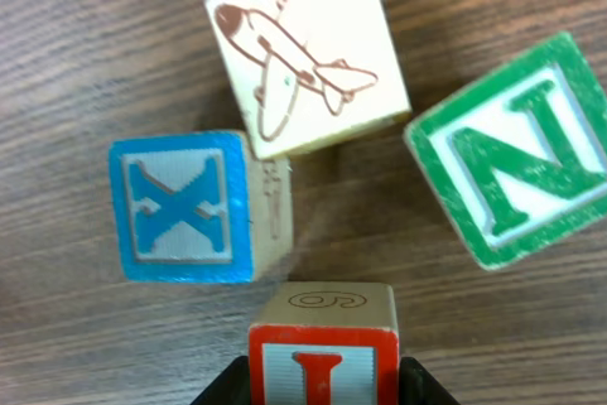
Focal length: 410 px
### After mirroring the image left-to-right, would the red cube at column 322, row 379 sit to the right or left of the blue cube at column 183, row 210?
Left

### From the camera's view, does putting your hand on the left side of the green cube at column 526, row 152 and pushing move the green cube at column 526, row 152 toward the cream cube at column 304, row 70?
No

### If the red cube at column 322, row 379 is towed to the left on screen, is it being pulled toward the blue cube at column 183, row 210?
Yes

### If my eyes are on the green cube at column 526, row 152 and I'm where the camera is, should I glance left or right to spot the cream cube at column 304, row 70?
Left

